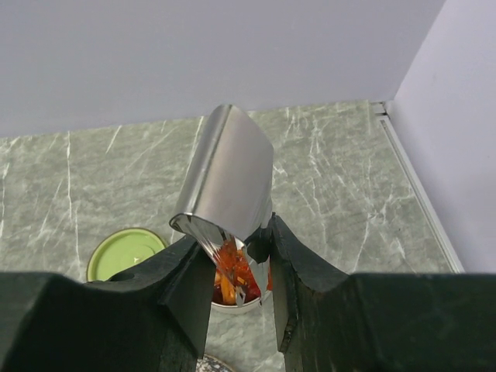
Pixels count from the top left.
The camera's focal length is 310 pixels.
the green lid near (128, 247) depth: 0.424m
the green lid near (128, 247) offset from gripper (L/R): 0.171m to the left
